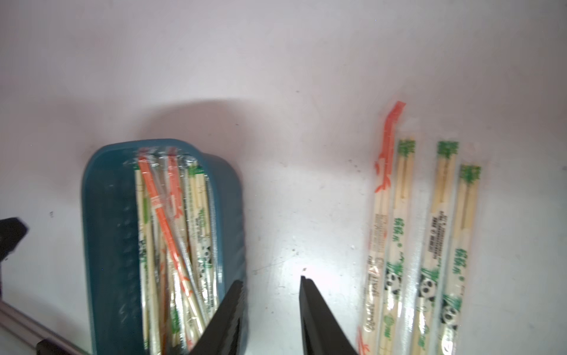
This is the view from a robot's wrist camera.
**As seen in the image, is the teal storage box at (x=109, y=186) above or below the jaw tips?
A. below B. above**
B. above

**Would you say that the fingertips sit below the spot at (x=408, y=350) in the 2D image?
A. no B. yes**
A. no

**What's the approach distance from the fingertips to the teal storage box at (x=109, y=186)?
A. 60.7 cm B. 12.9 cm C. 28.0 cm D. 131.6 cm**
B. 12.9 cm

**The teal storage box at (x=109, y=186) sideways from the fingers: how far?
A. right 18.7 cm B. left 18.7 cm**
B. left 18.7 cm

